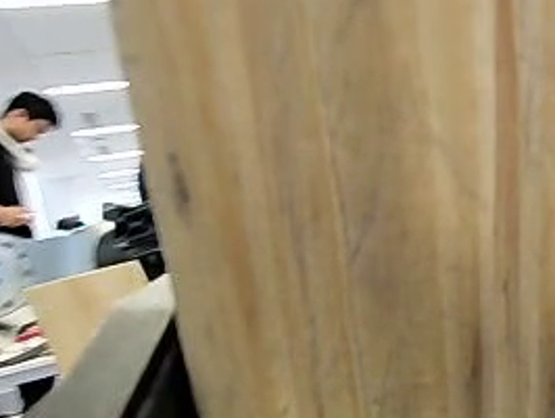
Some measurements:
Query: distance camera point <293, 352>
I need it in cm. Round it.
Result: 7
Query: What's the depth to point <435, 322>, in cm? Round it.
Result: 6
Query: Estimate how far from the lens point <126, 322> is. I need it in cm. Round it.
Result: 8
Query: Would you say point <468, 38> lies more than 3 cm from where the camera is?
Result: yes
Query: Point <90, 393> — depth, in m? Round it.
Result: 0.06
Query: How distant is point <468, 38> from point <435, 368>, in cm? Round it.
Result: 3
